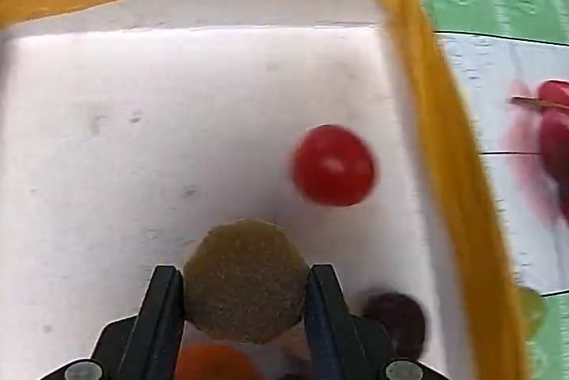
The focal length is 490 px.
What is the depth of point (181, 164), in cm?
19.4
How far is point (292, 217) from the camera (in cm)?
18.9
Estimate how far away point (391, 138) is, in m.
0.205
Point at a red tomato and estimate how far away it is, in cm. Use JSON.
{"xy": [335, 171], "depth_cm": 17.3}
